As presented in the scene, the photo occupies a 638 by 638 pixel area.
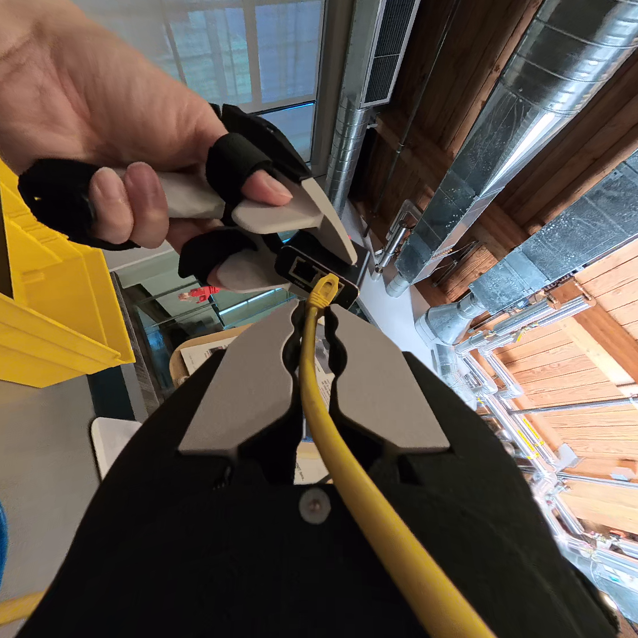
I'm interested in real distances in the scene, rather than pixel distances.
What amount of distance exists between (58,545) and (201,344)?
0.273 m

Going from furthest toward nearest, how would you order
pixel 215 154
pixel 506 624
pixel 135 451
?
pixel 215 154
pixel 135 451
pixel 506 624

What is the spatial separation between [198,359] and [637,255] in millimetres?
2703

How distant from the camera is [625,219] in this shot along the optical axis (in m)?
1.310

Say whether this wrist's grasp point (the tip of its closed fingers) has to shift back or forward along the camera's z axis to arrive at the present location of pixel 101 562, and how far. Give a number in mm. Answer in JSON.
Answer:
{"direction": "back", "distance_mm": 99}

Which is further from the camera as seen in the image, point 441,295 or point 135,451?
point 441,295

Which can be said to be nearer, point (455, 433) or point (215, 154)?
point (455, 433)

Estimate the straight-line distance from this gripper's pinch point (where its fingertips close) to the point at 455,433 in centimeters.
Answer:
9.3

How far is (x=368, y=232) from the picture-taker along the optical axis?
369.1cm

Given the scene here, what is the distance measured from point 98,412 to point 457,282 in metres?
3.450

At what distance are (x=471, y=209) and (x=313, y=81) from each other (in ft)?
7.349

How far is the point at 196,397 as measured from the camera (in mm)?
77

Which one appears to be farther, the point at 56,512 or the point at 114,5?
the point at 114,5

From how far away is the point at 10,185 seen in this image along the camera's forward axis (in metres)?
0.308

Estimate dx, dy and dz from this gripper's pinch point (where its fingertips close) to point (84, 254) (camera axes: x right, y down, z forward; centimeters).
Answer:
(-36.5, -9.4, 27.3)

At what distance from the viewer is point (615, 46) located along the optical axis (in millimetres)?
1112

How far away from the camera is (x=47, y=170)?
0.113 m

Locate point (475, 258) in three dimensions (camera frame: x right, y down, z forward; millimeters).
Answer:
(1653, -642, 2835)

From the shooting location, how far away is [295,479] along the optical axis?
0.413m

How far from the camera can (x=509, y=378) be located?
2.601 m

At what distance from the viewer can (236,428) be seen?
0.224 ft

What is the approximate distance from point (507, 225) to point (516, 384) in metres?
1.490

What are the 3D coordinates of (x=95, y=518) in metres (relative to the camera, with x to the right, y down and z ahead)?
(-0.043, 0.039, 0.052)

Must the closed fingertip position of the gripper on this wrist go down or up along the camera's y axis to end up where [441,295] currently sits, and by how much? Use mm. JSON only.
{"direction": "up", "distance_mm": 292}

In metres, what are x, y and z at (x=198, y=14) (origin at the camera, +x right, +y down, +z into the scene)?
(-0.910, -2.294, 2.016)

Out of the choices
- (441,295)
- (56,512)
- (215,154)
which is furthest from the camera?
(441,295)

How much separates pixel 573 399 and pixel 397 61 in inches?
131.85
